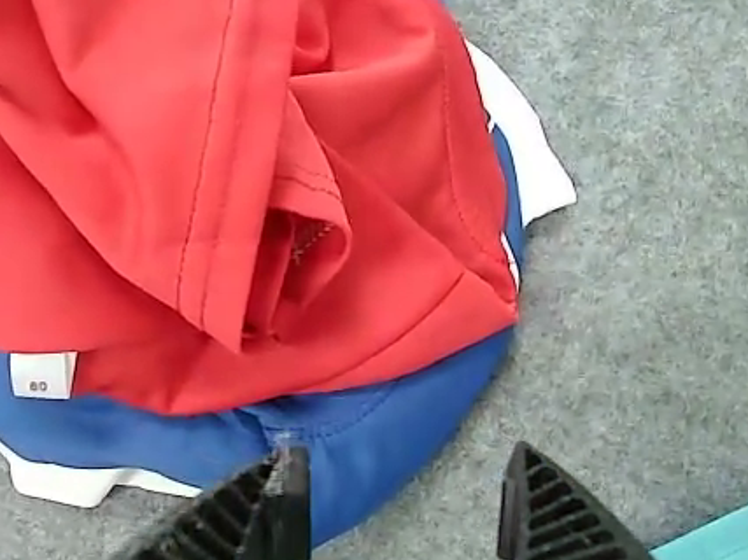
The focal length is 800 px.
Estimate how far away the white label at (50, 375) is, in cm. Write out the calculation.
Actual span ≈ 1.5 cm
Edge pixels: (11, 375), (72, 375)
Span in pixels = 72 - 11 = 61 px
Depth = focal length * actual span / span in pixels = 800 * 1.5 / 61 = 19.7 cm
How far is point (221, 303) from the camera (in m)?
0.20
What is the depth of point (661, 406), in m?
0.30
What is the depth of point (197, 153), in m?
0.19
